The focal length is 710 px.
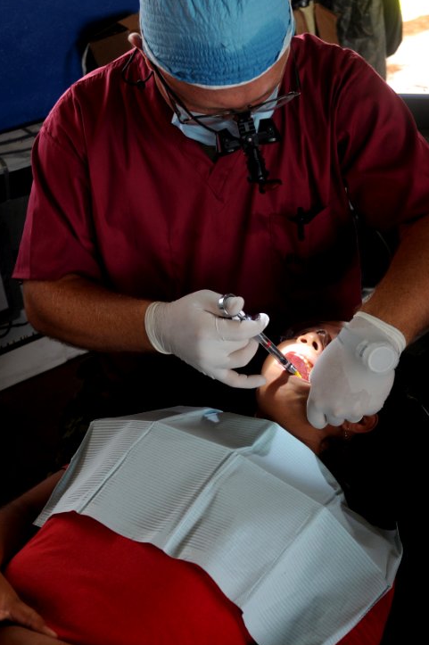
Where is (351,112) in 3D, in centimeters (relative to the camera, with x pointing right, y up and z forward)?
(29, 44, 148)

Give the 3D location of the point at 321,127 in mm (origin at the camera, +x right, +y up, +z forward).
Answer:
(226, 413, 1499)

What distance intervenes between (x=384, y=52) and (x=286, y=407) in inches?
107

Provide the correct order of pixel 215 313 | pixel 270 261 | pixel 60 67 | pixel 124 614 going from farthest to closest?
1. pixel 60 67
2. pixel 270 261
3. pixel 215 313
4. pixel 124 614

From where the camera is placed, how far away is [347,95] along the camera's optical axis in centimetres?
148

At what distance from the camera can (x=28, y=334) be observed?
2.81 meters

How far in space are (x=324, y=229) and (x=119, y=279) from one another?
0.48 m

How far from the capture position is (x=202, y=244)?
1578 mm

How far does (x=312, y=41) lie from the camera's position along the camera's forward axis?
1.55 meters

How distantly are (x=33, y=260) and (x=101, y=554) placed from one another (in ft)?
2.11

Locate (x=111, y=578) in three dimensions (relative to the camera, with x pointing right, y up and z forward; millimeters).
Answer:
(-172, -428, 1184)

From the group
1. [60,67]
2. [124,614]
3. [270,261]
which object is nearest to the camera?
[124,614]

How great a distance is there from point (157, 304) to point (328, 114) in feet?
1.77

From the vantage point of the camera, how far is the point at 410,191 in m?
1.48

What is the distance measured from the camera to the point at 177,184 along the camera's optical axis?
60.2 inches

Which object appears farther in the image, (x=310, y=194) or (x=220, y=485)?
(x=310, y=194)

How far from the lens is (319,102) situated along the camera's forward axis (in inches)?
58.5

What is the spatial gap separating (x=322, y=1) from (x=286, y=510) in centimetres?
304

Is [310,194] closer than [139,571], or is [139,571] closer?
[139,571]

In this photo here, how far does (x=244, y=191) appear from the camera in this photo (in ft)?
5.04

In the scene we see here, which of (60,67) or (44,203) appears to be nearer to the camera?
(44,203)

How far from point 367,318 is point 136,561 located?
2.01 feet

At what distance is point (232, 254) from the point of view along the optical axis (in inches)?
63.4
